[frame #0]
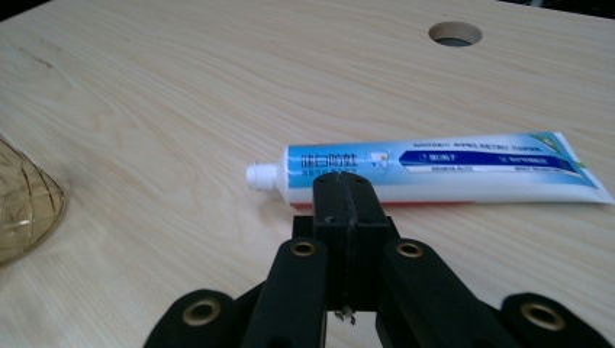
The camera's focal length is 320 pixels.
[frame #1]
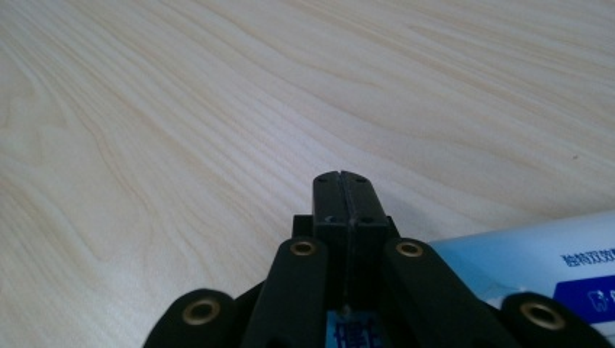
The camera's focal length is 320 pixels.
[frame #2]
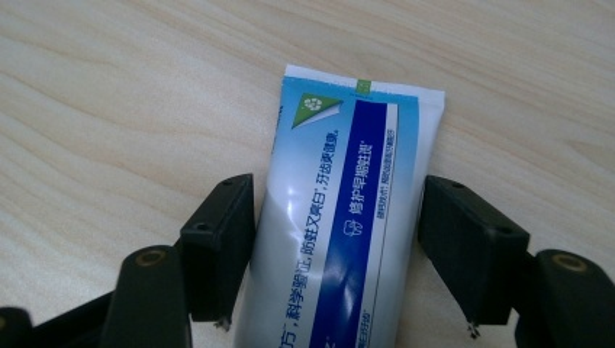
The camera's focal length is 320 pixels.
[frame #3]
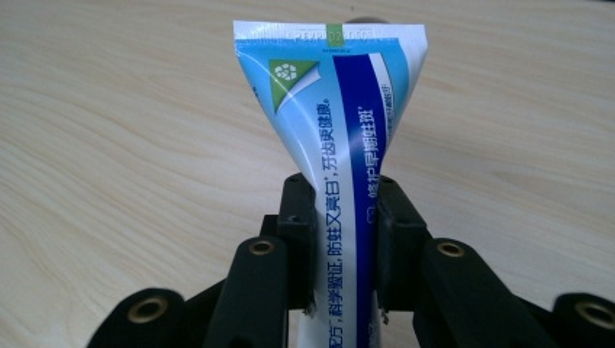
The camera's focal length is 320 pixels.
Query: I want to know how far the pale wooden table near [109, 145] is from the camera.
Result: 243 millimetres.
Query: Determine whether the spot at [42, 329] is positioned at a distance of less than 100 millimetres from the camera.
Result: No.
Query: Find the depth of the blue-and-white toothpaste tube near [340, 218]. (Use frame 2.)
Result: 88 millimetres.
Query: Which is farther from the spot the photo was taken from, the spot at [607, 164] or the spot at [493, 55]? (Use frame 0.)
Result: The spot at [493, 55].
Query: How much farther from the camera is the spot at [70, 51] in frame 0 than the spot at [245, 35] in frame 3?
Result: 288 millimetres.
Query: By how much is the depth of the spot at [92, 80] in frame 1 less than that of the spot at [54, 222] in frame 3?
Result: 32 millimetres.
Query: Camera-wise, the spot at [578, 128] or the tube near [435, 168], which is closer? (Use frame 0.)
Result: The tube near [435, 168].
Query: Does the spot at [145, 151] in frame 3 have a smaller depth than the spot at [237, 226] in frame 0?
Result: No.
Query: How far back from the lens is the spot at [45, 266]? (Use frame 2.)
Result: 105 millimetres.
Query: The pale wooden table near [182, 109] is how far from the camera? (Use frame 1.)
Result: 168 millimetres.
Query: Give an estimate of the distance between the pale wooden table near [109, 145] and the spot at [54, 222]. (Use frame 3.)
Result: 65 millimetres.
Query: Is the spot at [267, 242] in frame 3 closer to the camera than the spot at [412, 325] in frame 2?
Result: Yes.
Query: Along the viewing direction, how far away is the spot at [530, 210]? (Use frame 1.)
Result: 123 millimetres.
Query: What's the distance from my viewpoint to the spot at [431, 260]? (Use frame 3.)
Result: 66 millimetres.
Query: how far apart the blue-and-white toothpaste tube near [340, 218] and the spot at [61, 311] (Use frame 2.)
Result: 95 millimetres.
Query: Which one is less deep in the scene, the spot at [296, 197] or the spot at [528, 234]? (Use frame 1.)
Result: The spot at [528, 234].
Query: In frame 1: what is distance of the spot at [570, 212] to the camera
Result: 122 millimetres.
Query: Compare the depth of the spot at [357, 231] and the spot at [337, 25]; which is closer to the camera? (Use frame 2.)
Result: The spot at [357, 231].
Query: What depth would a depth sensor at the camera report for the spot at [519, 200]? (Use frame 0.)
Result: 183 millimetres.
